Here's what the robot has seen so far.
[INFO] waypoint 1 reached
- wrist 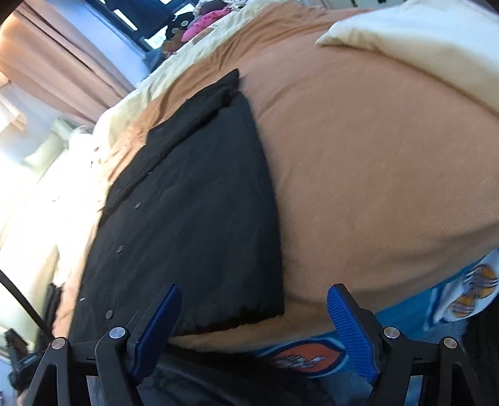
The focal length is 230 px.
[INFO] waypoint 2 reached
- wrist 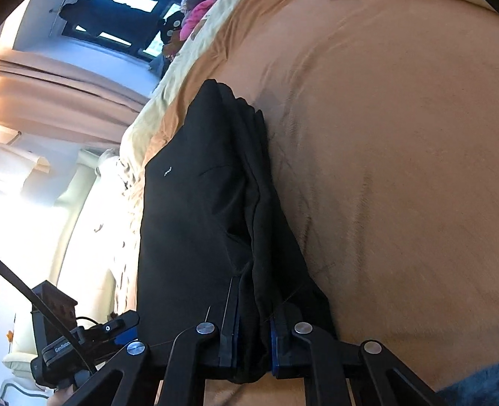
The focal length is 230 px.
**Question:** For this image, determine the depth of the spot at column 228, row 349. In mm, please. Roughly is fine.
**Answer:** 69

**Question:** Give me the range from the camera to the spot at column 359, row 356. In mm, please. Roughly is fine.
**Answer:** 61

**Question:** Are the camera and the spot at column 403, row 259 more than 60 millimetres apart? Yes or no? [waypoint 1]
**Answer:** Yes.

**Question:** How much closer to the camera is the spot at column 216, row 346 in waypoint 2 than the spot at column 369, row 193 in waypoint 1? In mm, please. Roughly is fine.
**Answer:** 60

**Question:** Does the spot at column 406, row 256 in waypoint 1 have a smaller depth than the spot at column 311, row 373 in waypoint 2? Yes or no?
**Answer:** No.

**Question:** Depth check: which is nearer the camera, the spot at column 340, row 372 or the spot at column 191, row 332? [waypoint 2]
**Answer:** spot at column 340, row 372

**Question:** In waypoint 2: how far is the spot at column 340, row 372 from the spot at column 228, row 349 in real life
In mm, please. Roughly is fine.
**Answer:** 39

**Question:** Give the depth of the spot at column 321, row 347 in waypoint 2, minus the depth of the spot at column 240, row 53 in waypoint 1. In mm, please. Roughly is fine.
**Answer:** -376

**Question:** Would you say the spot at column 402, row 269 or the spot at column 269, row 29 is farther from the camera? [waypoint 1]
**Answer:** spot at column 269, row 29

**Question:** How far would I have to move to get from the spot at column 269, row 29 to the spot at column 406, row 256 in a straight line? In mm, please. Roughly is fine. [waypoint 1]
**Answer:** 500

